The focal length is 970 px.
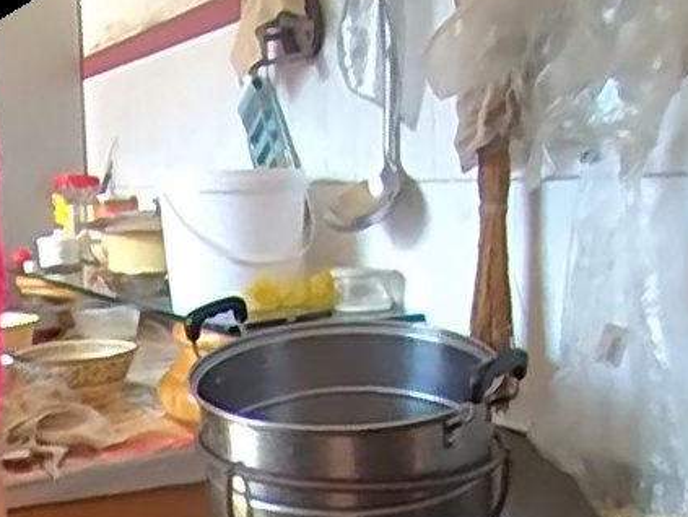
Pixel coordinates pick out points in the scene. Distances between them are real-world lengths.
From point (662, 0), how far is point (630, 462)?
0.432 metres

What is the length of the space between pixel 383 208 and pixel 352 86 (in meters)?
0.251

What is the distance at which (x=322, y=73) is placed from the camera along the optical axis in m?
1.556

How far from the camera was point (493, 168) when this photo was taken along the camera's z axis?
111.3cm

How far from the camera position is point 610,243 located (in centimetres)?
91.1

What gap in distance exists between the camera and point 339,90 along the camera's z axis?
1512mm

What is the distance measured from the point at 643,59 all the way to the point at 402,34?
0.608 metres

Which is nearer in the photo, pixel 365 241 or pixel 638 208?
pixel 638 208

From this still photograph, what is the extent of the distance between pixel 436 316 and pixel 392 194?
0.581 ft

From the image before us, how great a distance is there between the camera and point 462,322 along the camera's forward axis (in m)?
1.270

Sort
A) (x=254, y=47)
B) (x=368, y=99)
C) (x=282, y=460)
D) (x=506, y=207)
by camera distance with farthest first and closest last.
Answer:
(x=254, y=47), (x=368, y=99), (x=506, y=207), (x=282, y=460)

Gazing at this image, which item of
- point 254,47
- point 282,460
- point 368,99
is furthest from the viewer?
point 254,47

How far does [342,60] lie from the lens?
4.896 feet

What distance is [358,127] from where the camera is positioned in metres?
1.460

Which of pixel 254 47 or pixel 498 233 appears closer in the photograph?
pixel 498 233

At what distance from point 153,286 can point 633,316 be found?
876 millimetres

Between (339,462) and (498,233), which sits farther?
(498,233)

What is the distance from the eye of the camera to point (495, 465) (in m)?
0.948

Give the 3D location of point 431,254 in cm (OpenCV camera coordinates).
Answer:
(11.9, -0.6, 131.9)

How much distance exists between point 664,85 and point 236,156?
117.5cm

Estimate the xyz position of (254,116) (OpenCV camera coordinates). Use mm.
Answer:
(-166, -263, 1785)

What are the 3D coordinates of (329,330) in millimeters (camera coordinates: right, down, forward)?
(-18, 87, 1166)

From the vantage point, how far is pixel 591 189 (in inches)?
35.65
